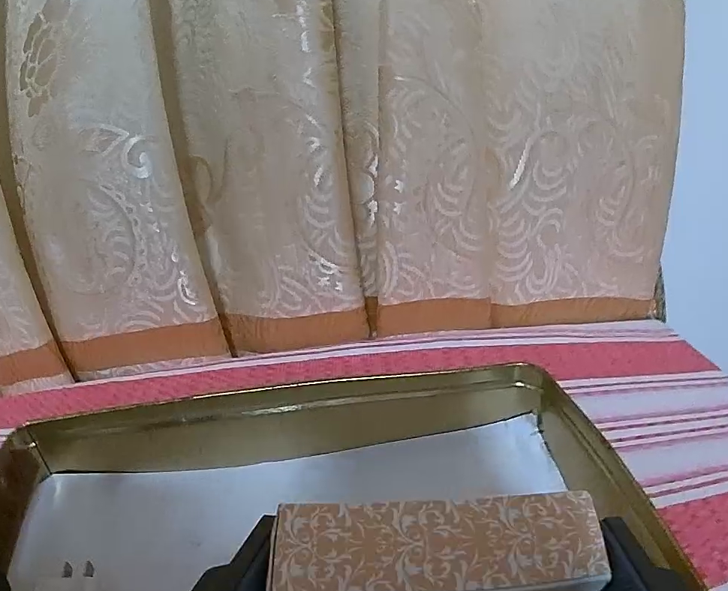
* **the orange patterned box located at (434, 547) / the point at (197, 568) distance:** 0.132 metres
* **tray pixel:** (284, 400)
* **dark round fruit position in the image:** no dark round fruit visible
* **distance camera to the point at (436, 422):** 0.222 metres
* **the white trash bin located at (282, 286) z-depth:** white trash bin not visible
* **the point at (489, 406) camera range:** 0.221 metres
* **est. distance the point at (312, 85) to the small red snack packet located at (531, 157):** no small red snack packet in this image
